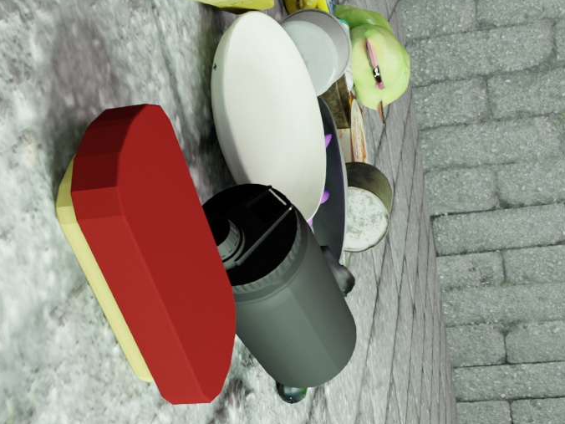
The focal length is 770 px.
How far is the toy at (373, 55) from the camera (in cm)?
109.0
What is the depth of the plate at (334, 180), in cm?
81.0
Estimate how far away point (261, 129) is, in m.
0.630
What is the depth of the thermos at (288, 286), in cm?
55.9
